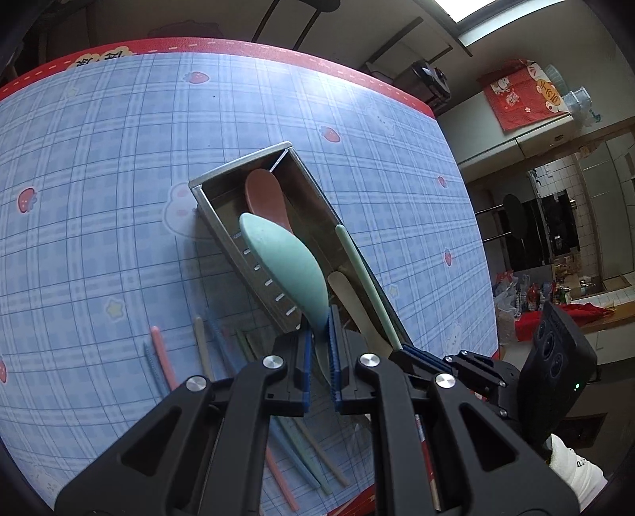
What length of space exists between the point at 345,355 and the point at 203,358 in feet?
0.440

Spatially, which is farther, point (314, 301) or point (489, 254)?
point (489, 254)

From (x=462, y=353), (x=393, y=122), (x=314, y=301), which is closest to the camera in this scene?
(x=314, y=301)

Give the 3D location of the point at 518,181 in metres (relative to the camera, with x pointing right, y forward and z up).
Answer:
(2.253, 1.989, 0.818)

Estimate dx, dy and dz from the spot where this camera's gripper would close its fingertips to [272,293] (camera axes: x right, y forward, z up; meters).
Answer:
(-0.030, 0.032, 0.008)

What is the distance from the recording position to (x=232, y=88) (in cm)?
22.2

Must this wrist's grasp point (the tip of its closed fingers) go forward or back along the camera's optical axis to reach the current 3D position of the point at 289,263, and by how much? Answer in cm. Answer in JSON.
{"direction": "back", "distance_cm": 3.7}

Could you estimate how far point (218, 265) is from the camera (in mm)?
186

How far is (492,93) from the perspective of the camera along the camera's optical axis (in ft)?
3.611

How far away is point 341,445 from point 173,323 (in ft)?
0.685

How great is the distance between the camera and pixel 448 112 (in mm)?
1474

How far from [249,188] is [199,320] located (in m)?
0.112

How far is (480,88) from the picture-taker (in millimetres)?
1286

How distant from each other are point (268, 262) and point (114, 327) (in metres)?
0.149

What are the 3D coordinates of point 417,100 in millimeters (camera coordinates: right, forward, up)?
(246, 487, 382)

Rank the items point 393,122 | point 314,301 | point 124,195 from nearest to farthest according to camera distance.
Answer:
point 314,301, point 124,195, point 393,122

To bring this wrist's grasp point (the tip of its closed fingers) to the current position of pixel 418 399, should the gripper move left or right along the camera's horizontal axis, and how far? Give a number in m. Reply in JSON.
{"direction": "right", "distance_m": 0.032}

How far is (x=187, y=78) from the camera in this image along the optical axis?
0.193 meters

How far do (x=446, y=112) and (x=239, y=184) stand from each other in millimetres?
1976

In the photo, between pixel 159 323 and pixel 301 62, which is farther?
pixel 301 62

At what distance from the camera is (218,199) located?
0.188 m

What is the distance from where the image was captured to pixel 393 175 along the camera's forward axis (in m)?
0.337

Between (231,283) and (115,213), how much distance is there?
11.6cm

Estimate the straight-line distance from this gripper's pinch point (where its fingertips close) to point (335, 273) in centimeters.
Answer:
10.6

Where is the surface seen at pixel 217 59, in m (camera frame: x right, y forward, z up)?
(-0.127, 0.218, 0.246)

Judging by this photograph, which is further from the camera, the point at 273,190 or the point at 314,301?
the point at 273,190

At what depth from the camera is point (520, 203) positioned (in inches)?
37.83
